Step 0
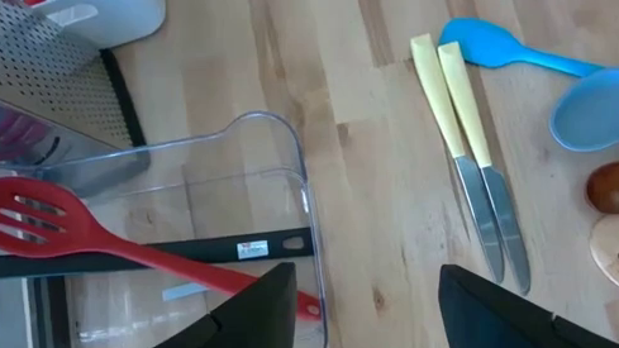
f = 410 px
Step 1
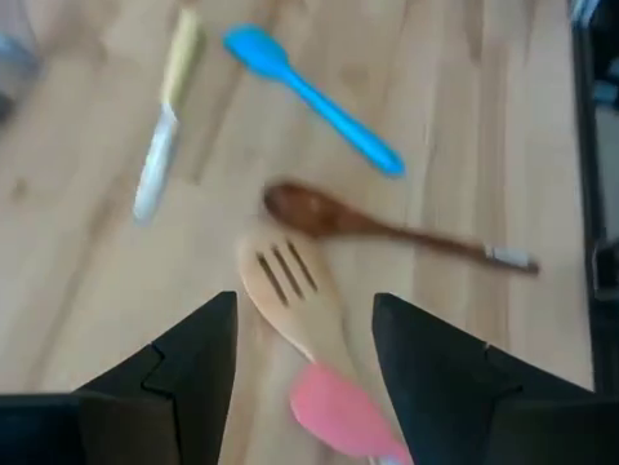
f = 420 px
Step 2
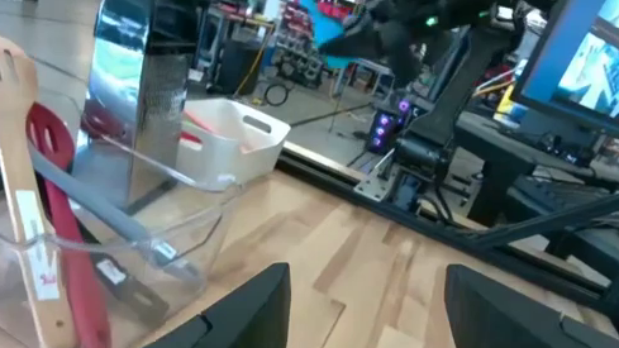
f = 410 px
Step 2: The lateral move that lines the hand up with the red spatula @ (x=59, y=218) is 229 mm left.
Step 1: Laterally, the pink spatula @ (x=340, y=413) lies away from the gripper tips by 35 mm right.
